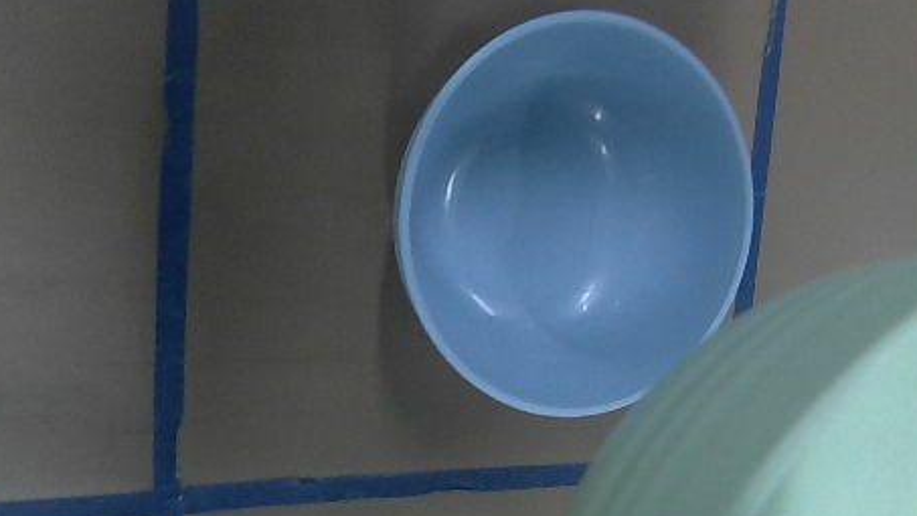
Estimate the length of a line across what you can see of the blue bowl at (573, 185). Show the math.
Actual size ≈ 13.6 cm
Opposite edges: (434, 342), (714, 79)
Size in pixels = √((714 - 434)² + (342 - 79)²) = 384 px
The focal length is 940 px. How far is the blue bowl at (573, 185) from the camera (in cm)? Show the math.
Depth = focal length · actual size / size in pixels = 940 · 13.6 / 384 = 33.3 cm
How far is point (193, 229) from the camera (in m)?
0.323
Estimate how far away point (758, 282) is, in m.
0.418
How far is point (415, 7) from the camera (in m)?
0.340
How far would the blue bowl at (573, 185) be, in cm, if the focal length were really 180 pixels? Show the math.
Depth = focal length · actual size / size in pixels = 180 · 13.6 / 384 = 6.4 cm
